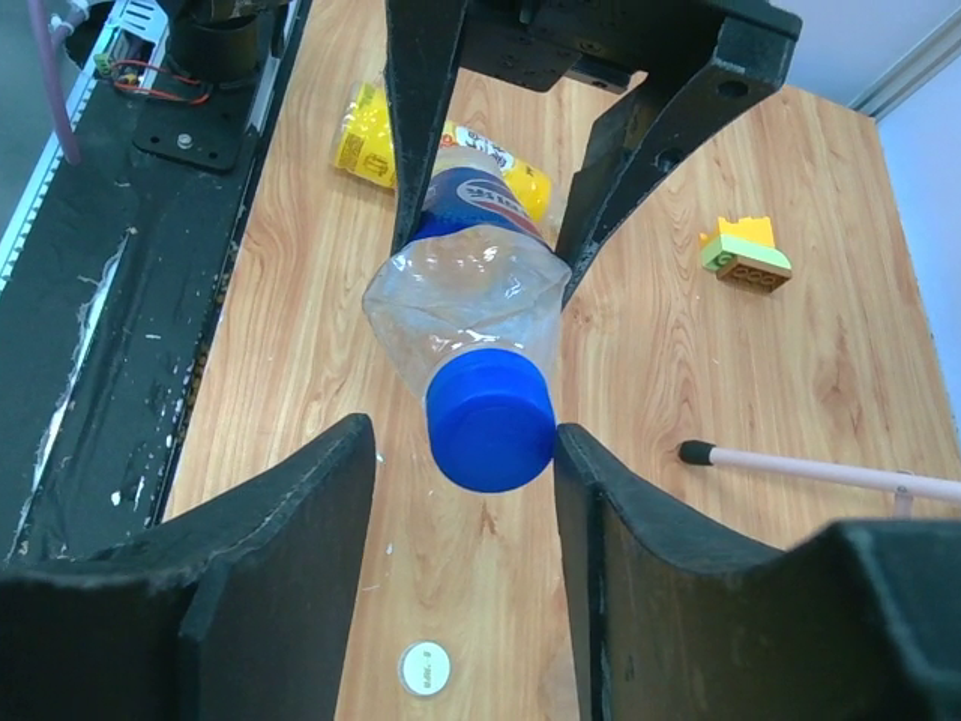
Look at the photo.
- I need the 3D location of the label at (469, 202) in the camera's coordinate frame (x right, y down, z forward). What is it in mm?
= (-7, -55, 231)
- Using camera axes x right, y down, z forward, what displacement in mm would take the gripper's fingertips to the yellow bottle?
= (-85, -176, 325)
